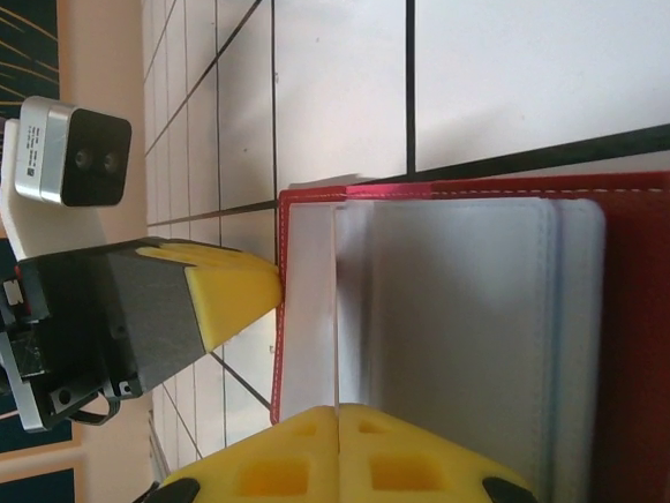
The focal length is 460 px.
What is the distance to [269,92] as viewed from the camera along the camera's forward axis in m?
0.21

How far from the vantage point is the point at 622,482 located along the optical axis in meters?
0.07

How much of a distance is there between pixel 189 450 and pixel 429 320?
0.40 m

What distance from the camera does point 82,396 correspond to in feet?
0.61

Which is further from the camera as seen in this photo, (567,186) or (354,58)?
(354,58)

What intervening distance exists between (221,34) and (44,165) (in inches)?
5.63

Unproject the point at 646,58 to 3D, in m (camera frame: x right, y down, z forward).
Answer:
(0.048, -0.030, 0.072)

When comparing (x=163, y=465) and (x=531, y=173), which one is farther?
(x=163, y=465)

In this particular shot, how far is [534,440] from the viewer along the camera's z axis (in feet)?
0.26

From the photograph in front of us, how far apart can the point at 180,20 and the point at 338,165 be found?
1.058 feet

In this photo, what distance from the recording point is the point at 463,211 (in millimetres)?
96

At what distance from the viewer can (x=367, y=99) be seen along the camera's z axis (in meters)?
0.14

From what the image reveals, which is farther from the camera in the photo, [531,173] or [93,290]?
[93,290]

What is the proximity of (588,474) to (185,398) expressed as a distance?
1.374 feet

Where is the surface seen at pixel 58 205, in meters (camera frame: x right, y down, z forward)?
(-0.134, -0.022, 0.217)

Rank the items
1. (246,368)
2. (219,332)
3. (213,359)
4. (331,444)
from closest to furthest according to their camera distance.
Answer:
(331,444) < (219,332) < (246,368) < (213,359)

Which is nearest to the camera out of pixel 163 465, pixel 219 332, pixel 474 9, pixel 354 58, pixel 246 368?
pixel 474 9

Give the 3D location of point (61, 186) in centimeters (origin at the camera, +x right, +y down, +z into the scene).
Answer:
(-11.8, -2.8, 19.5)

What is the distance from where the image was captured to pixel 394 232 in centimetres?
11.7

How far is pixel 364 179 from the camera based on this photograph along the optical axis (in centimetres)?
14.4

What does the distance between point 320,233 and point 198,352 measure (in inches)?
2.71

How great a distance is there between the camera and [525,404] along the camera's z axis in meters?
0.08

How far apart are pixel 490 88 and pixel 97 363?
0.18 m
